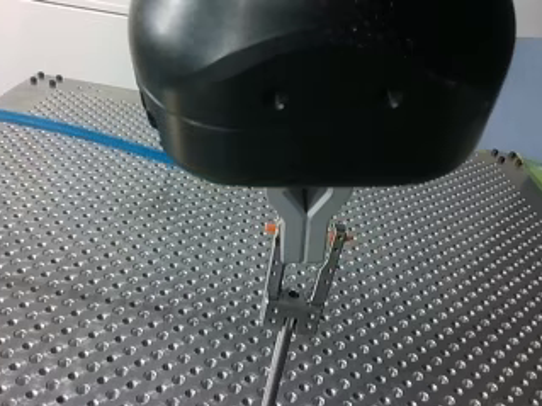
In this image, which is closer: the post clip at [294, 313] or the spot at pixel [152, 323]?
The post clip at [294, 313].
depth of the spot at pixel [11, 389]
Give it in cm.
33.0 centimeters.
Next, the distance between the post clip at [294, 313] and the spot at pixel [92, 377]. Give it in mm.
172 millimeters.
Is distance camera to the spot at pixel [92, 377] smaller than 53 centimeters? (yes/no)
Yes.
